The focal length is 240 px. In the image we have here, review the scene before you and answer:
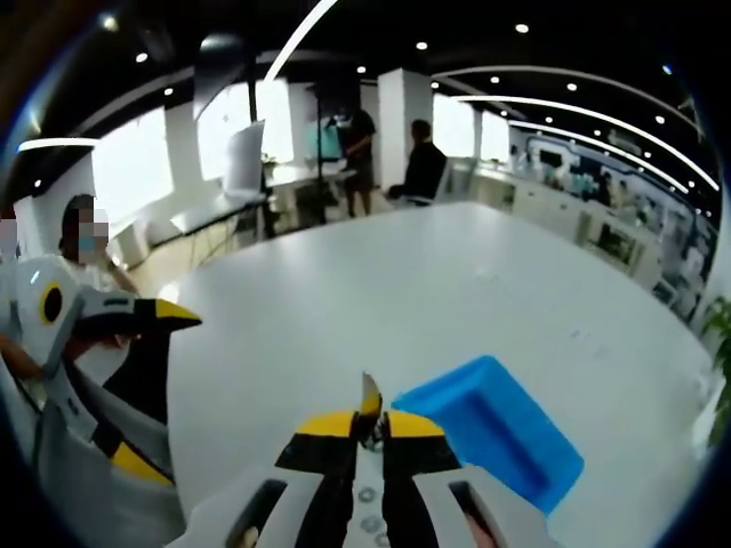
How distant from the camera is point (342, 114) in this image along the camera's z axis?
1.438 meters

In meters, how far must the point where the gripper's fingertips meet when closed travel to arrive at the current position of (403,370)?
0.170

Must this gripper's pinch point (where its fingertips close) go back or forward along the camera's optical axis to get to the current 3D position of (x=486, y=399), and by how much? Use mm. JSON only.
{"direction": "forward", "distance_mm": 96}

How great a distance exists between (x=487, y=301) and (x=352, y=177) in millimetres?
2065

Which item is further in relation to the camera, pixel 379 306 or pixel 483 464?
pixel 379 306

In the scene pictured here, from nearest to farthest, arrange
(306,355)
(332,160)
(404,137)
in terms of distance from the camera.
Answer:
1. (306,355)
2. (332,160)
3. (404,137)

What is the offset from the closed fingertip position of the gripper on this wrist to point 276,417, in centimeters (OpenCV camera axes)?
(-10.5, 7.9, 10.5)

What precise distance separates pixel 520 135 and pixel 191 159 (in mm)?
5831

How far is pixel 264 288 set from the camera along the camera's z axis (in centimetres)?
44.3

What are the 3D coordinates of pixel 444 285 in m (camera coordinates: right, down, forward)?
(0.144, -0.009, 0.440)

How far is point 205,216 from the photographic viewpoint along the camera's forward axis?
571 millimetres

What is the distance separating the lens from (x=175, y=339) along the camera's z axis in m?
0.318

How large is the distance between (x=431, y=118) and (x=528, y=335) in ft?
12.076

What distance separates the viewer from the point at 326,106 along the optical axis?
135.8cm

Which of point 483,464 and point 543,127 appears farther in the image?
point 543,127

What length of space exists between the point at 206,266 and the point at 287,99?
3.462 m

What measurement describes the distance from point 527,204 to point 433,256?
2.090m

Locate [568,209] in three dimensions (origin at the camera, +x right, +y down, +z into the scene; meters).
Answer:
(1.808, -0.737, 1.544)

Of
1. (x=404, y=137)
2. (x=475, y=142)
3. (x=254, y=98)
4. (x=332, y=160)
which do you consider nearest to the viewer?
(x=254, y=98)

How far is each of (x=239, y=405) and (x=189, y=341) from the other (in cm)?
17.3

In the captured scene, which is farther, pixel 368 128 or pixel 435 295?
pixel 368 128

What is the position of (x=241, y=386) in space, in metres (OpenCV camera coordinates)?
(-0.160, 0.121, 0.261)

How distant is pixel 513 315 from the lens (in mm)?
361

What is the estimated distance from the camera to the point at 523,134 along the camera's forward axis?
337.8 cm

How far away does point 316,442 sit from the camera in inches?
2.74

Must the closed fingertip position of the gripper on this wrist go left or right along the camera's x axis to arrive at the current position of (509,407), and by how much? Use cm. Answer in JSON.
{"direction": "right", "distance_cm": 13.4}

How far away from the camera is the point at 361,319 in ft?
1.208
